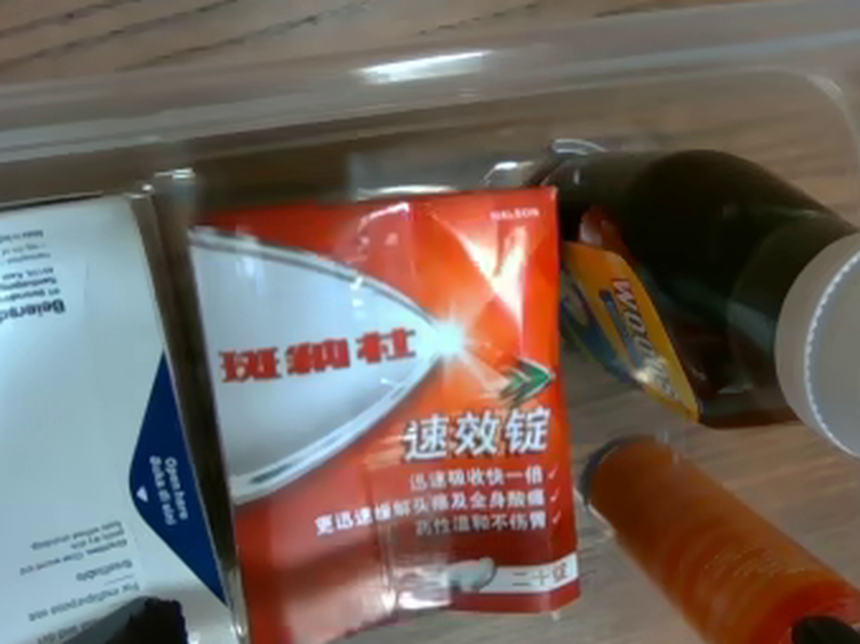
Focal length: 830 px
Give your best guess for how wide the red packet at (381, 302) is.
Measured across, the red packet at (381, 302) comes to 6.5 cm.

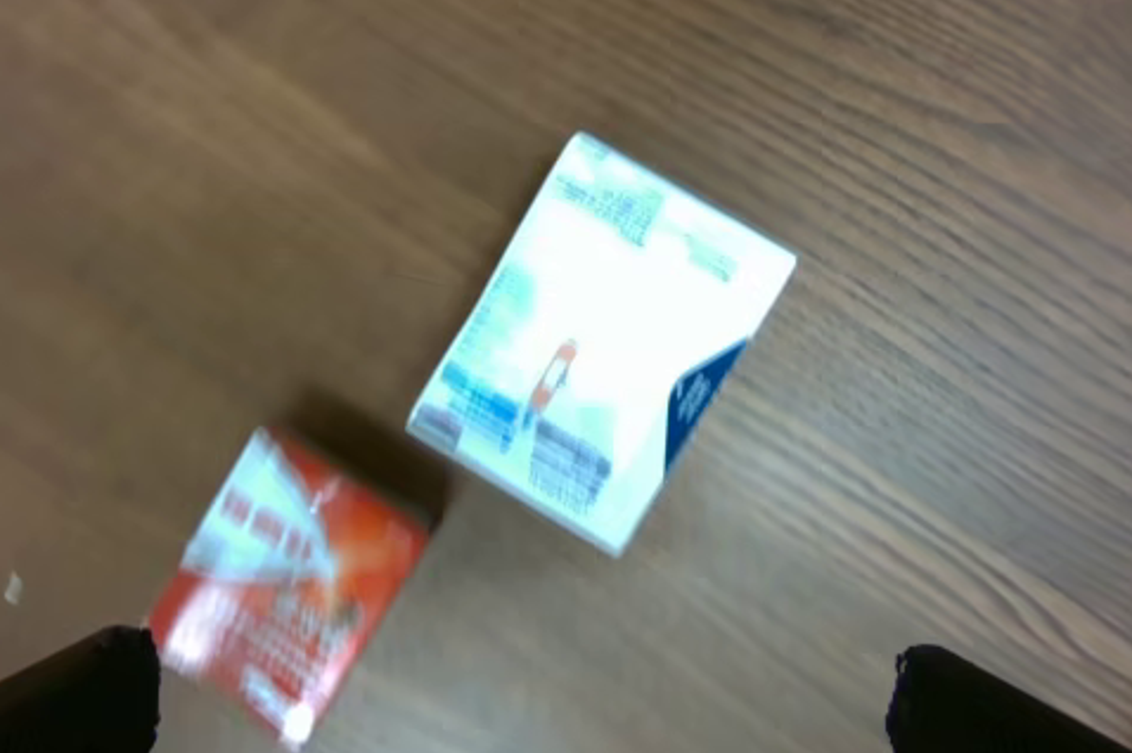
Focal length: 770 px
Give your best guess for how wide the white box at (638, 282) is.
Measured across, the white box at (638, 282) comes to 7.7 cm.

